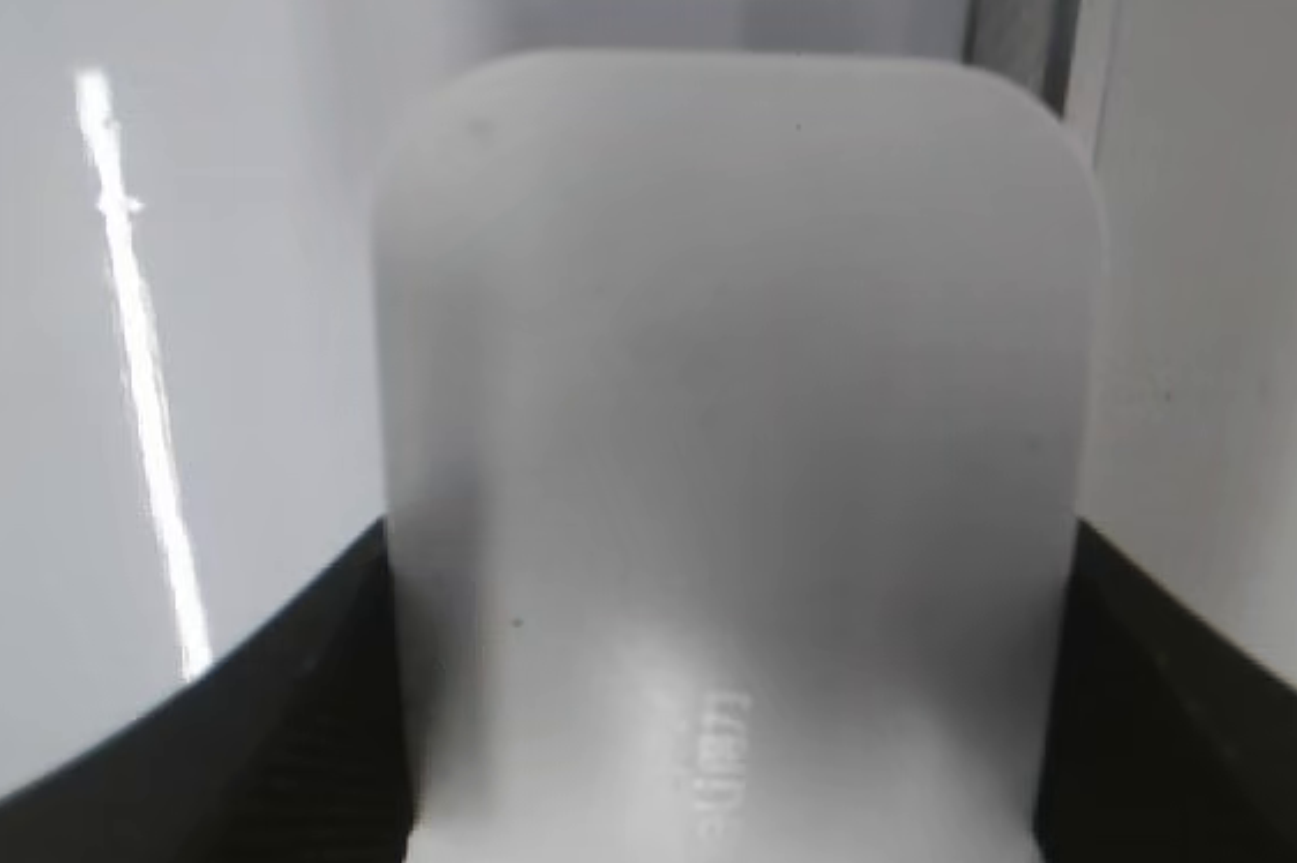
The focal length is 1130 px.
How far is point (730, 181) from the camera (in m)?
0.09
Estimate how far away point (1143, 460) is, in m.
0.18
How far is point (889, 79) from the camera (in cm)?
9.3
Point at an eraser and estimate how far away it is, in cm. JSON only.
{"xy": [735, 455], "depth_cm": 9.9}
